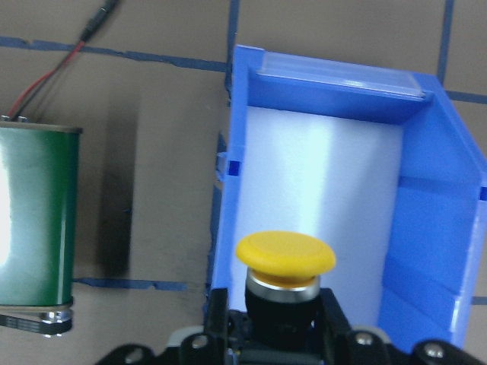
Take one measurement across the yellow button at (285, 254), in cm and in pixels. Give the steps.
Actual size ≈ 4.1 cm
Edges: (238, 246), (335, 264)
Size in the image = √((335 - 238)² + (264 - 246)²) = 99 px
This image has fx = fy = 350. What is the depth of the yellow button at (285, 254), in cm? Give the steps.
Depth = focal length × actual size / size in the image = 350 × 4.1 / 99 = 14.5 cm
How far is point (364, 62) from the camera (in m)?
0.39
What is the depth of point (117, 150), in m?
0.37
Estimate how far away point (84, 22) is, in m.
0.35
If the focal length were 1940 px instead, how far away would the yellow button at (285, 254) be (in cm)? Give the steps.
Depth = focal length × actual size / size in the image = 1940 × 4.1 / 99 = 80.3 cm
